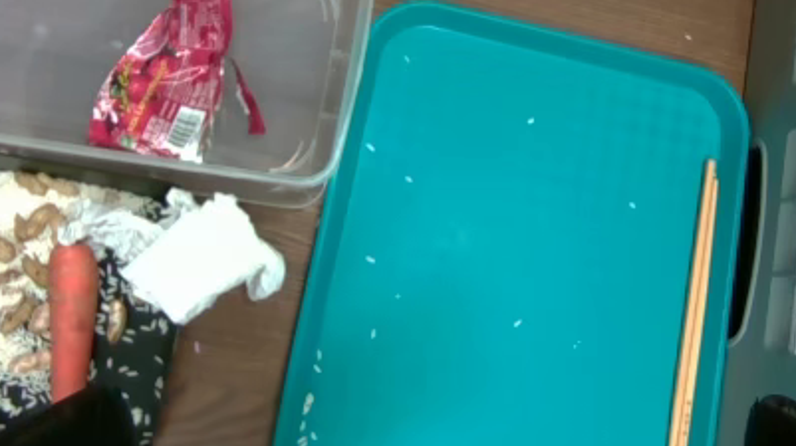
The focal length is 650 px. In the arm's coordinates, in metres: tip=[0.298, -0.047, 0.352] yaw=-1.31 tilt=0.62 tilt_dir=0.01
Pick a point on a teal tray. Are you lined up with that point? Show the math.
Teal tray: pixel (499, 230)
Where the gripper would land if lowered straight down: (344, 314)
Error right in the picture ≈ 0.109 m
Error up in the picture ≈ 0.059 m
Picture right, in the arm's axes = (cos(yaw), sin(yaw)) = (cos(-1.31), sin(-1.31)) = (0.258, -0.966)
Picture up, in the arm's axes = (-sin(yaw), cos(yaw)) = (0.966, 0.258)
Move = error right · picture right + error up · picture up = 0.109 · (0.258, -0.966) + 0.059 · (0.966, 0.258) = (0.085, -0.090) m
Target = tip + move = (0.298, -0.047) + (0.085, -0.090) = (0.383, -0.137) m
Distance to move = √(0.085² + (-0.090)²) = 0.124 m
Lined up (within 0.02 m)? 0.124 ≥ 0.02, so no
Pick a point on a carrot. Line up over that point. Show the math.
Carrot: pixel (72, 320)
Where the gripper would land if lowered straight down: (344, 314)
Error right in the picture ≈ -0.167 m
Error up in the picture ≈ -0.004 m
Picture right, in the arm's axes = (cos(yaw), sin(yaw)) = (cos(-1.31), sin(-1.31)) = (0.258, -0.966)
Picture up, in the arm's axes = (-sin(yaw), cos(yaw)) = (0.966, 0.258)
Move = error right · picture right + error up · picture up = -0.167 · (0.258, -0.966) + (-0.004) · (0.966, 0.258) = (-0.047, 0.160) m
Target = tip + move = (0.298, -0.047) + (-0.047, 0.160) = (0.251, 0.113) m
Distance to move = √((-0.047)² + 0.160²) = 0.167 m
Lined up already (within 0.02 m)? 0.167 ≥ 0.02, so no
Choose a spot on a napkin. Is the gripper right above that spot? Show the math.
Napkin: pixel (211, 252)
Where the gripper would land if lowered straight down: (344, 314)
Error right in the picture ≈ -0.081 m
Error up in the picture ≈ 0.037 m
Picture right, in the arm's axes = (cos(yaw), sin(yaw)) = (cos(-1.31), sin(-1.31)) = (0.258, -0.966)
Picture up, in the arm's axes = (-sin(yaw), cos(yaw)) = (0.966, 0.258)
Move = error right · picture right + error up · picture up = -0.081 · (0.258, -0.966) + 0.037 · (0.966, 0.258) = (0.015, 0.088) m
Target = tip + move = (0.298, -0.047) + (0.015, 0.088) = (0.313, 0.041) m
Distance to move = √(0.015² + 0.088²) = 0.089 m
Lined up (within 0.02 m)? 0.089 ≥ 0.02, so no
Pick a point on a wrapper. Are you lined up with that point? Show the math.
Wrapper: pixel (171, 72)
Where the gripper would land if lowered straight down: (344, 314)
Error right in the picture ≈ -0.119 m
Error up in the picture ≈ 0.157 m
Picture right, in the arm's axes = (cos(yaw), sin(yaw)) = (cos(-1.31), sin(-1.31)) = (0.258, -0.966)
Picture up, in the arm's axes = (-sin(yaw), cos(yaw)) = (0.966, 0.258)
Move = error right · picture right + error up · picture up = -0.119 · (0.258, -0.966) + 0.157 · (0.966, 0.258) = (0.121, 0.155) m
Target = tip + move = (0.298, -0.047) + (0.121, 0.155) = (0.419, 0.108) m
Distance to move = √(0.121² + 0.155²) = 0.197 m
Lined up (within 0.02 m)? 0.197 ≥ 0.02, so no
